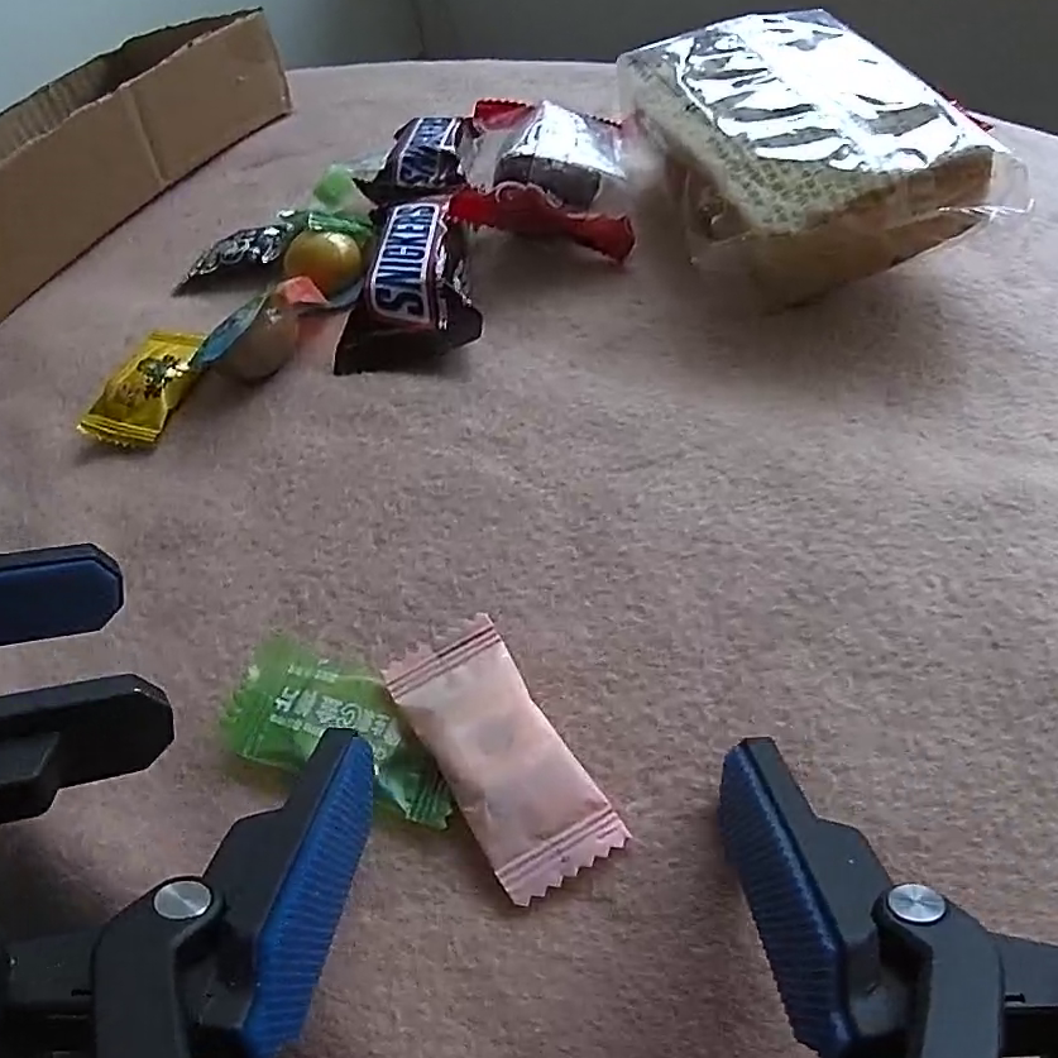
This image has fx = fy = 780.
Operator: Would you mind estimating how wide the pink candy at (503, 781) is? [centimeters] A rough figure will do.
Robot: approx. 2 centimeters
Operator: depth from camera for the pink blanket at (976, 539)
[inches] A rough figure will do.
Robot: approx. 6 inches
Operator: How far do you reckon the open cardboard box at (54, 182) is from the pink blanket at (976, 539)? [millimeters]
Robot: approx. 360 millimeters
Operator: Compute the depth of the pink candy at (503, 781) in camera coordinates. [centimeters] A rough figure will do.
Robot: approx. 12 centimeters
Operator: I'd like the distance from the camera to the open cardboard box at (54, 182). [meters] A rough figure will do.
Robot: approx. 0.26 meters
